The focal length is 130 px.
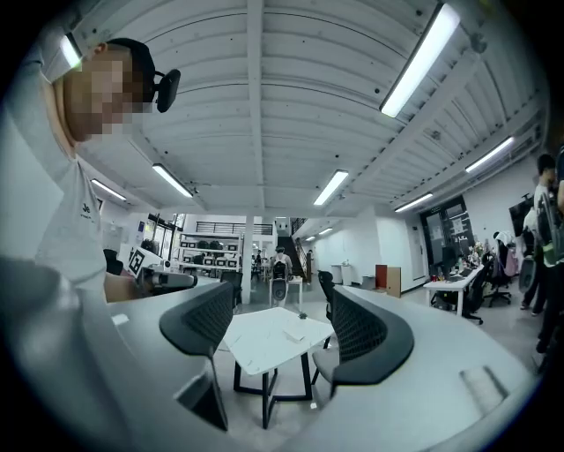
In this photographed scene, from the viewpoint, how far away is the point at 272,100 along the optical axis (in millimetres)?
1222

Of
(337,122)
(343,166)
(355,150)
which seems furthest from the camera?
(343,166)

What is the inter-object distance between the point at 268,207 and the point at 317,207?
1639 mm

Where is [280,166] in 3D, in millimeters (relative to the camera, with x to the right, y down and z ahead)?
(-26, -1016, 2402)

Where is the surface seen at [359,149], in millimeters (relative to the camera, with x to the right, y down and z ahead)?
(1273, -1168, 1867)

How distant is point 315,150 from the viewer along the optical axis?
1.99 meters

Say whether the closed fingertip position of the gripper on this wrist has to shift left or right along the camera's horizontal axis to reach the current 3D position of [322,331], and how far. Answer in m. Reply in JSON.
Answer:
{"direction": "right", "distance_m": 0.292}

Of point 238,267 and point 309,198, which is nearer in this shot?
point 238,267

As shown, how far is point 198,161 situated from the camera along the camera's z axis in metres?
2.17

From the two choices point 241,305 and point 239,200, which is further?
point 239,200

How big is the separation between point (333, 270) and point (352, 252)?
118.1 cm

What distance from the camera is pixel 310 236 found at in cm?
573.3

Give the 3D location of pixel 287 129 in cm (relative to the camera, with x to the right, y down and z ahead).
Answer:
(7.8, -125.5, 162.6)

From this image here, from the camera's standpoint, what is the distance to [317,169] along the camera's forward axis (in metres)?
2.46

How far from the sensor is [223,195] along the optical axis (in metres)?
3.52

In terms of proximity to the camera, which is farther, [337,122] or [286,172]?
[286,172]

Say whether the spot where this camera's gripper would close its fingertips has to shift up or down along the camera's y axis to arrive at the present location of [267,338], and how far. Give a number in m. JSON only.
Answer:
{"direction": "down", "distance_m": 0.697}

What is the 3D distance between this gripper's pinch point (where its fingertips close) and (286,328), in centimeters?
102.3

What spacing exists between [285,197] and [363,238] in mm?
2898

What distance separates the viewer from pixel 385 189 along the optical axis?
2936mm

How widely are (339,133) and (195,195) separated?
149.64 inches

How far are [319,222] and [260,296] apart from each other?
343.1cm

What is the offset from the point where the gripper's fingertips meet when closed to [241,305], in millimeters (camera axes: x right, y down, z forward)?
(-1094, 2243, 3022)

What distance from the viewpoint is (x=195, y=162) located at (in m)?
2.18

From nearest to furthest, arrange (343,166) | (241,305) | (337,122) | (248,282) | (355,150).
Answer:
(337,122) < (355,150) < (343,166) < (241,305) < (248,282)

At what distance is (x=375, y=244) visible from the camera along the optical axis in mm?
3429

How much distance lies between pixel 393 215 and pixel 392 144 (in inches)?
117.93
